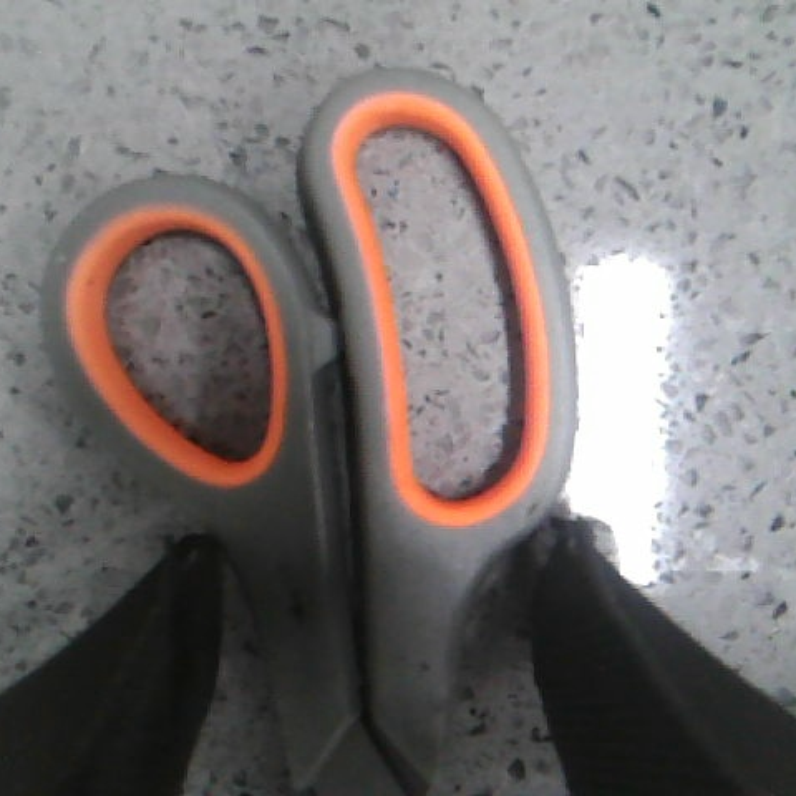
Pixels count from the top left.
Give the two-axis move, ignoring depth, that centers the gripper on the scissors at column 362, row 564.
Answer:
Left 0.3 centimetres, up 0.2 centimetres
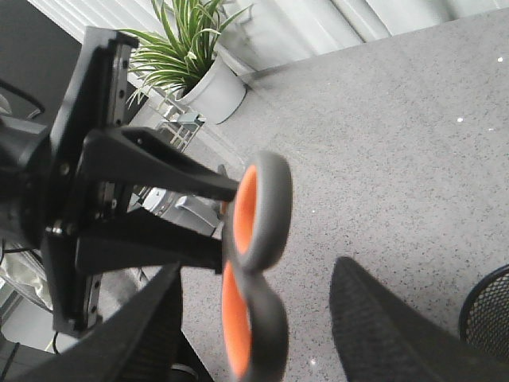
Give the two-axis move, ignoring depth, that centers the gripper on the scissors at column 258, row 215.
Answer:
Left 0.0 centimetres, up 2.1 centimetres
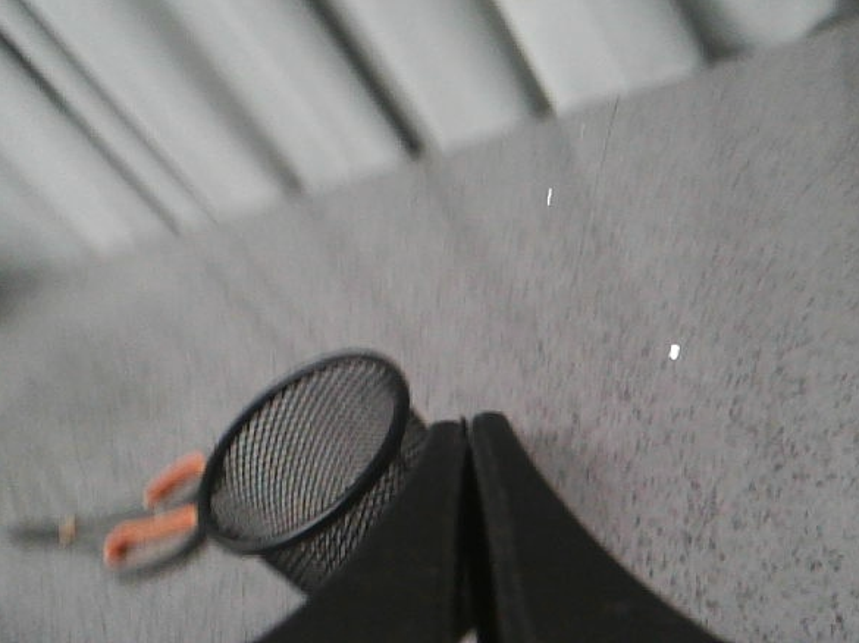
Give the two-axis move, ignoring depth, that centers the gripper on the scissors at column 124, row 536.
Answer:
Left 20.3 centimetres, down 22.5 centimetres
